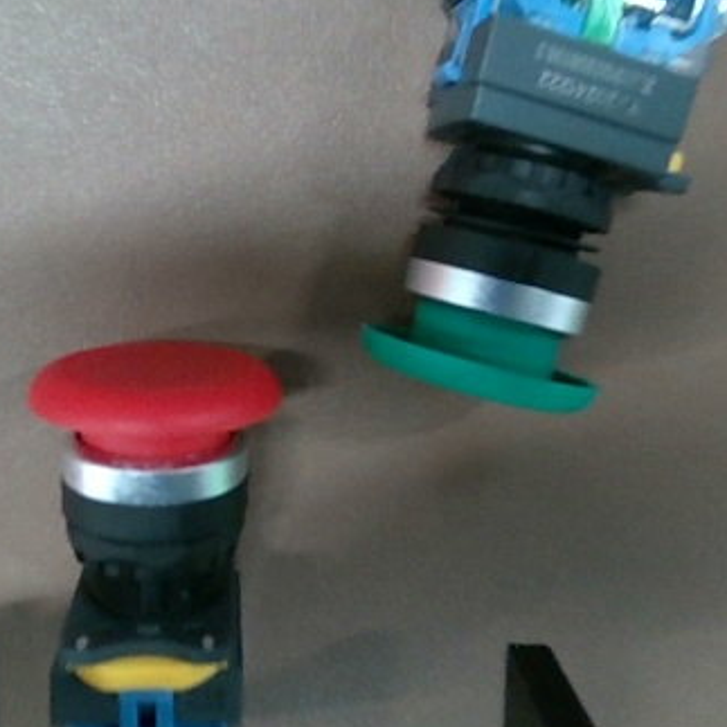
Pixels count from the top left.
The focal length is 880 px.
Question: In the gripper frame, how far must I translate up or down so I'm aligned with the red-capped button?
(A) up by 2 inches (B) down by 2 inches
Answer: A

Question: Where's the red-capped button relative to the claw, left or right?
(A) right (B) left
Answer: B

